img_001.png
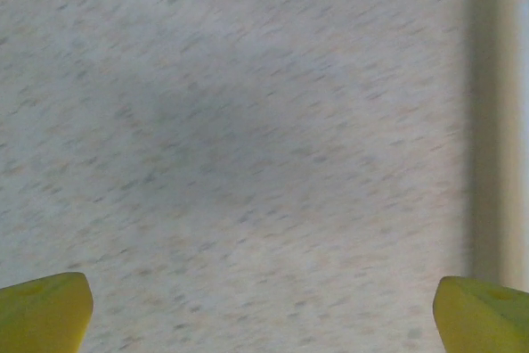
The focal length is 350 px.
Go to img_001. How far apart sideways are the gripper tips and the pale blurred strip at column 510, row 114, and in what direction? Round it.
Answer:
That's 16 cm to the right.
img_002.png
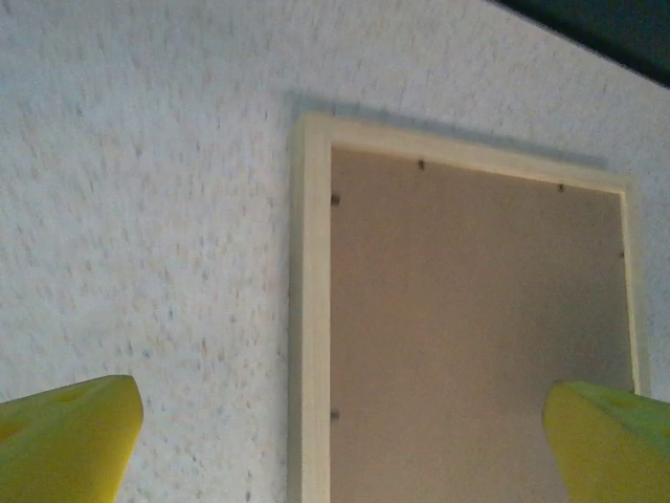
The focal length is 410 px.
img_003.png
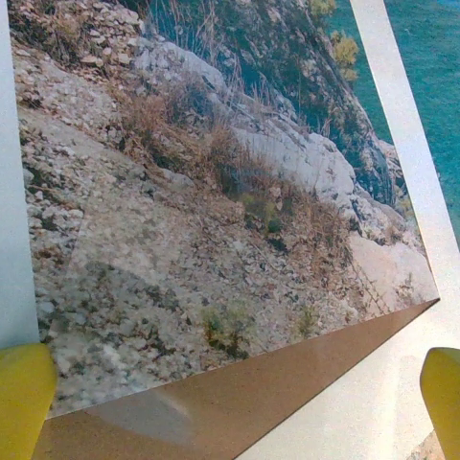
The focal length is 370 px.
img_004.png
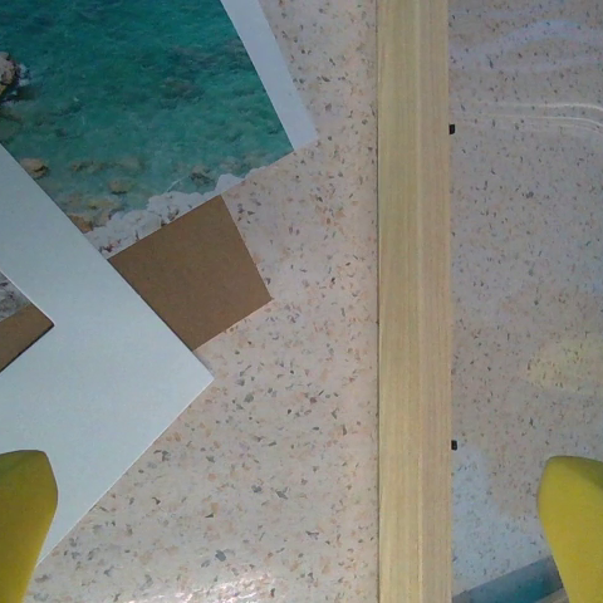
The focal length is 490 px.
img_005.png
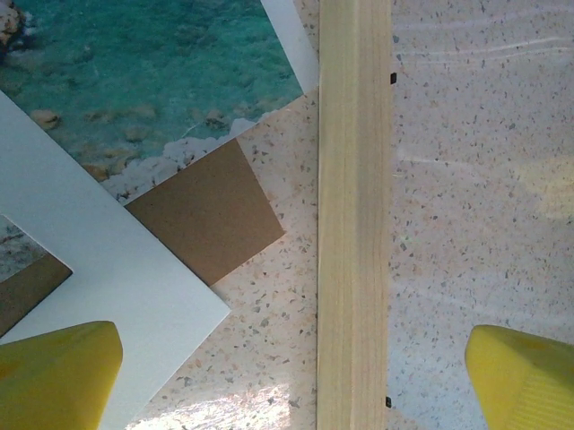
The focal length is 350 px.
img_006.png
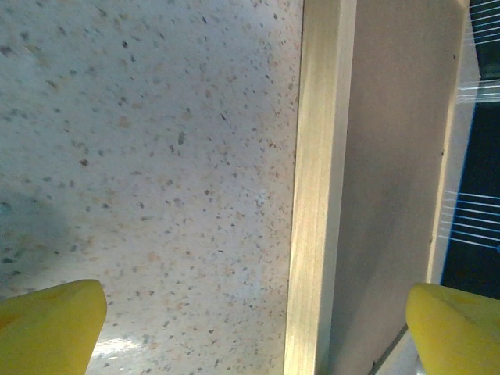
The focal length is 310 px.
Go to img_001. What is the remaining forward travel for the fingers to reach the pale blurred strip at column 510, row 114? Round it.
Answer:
About 15 cm along the axis.
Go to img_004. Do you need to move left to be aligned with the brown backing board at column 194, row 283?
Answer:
yes
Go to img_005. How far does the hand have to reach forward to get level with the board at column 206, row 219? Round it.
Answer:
Around 5 cm to go.
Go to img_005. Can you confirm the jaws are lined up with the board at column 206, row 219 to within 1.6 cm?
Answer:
no
